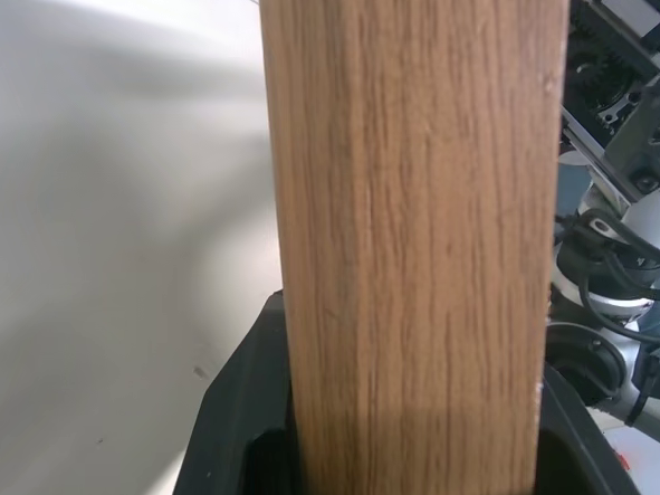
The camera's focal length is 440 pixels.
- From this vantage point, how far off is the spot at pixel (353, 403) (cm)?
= 5.4
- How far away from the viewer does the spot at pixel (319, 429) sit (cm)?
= 5.6
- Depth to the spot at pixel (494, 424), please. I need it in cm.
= 5.5
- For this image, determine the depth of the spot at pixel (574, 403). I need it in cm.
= 6.5
